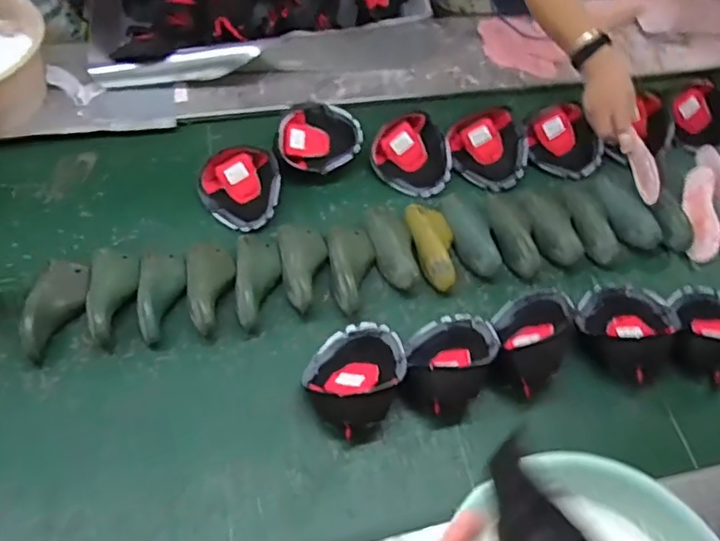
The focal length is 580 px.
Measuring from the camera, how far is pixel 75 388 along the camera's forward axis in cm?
75.2

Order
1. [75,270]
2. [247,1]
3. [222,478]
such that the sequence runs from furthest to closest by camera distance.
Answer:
[247,1] > [75,270] > [222,478]

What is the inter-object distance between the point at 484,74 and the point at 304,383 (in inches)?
29.82

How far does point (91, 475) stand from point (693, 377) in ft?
2.699

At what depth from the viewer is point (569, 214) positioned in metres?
0.994

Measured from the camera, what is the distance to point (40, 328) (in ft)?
2.629

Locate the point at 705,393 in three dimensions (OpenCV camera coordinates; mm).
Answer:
(496, 177, 840)

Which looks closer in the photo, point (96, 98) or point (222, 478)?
point (222, 478)

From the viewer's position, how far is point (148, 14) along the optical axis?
1.225m

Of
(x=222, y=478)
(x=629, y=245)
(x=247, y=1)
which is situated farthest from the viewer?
(x=247, y=1)

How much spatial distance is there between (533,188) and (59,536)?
87.4 cm

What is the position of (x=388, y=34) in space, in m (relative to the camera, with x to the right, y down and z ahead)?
(0.054, -0.448, 1.109)

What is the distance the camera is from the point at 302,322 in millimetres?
882

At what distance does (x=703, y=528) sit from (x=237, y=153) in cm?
81.4

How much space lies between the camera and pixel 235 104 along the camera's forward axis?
3.629 feet

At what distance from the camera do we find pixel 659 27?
4.184ft

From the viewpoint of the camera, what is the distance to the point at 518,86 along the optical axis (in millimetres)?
1181

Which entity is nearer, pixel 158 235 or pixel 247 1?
pixel 158 235

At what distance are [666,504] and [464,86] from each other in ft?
2.762

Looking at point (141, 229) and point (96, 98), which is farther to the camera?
point (96, 98)

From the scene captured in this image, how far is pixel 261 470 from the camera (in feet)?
2.453

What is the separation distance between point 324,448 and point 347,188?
1.483 feet

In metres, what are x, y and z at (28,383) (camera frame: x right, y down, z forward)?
(-0.442, 0.151, 0.781)
